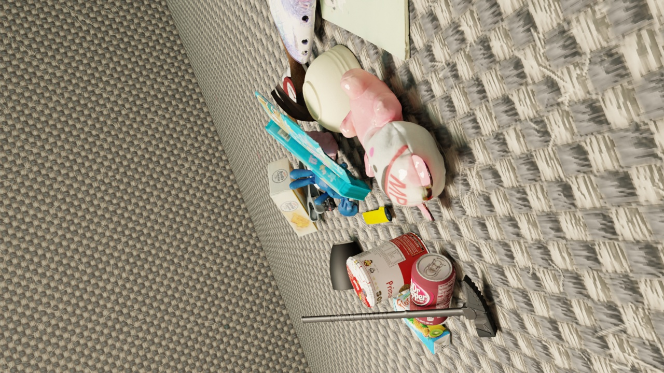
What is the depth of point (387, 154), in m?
0.60
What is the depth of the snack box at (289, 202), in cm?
122.5
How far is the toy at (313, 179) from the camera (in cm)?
99.0
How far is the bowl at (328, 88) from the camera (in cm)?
80.4
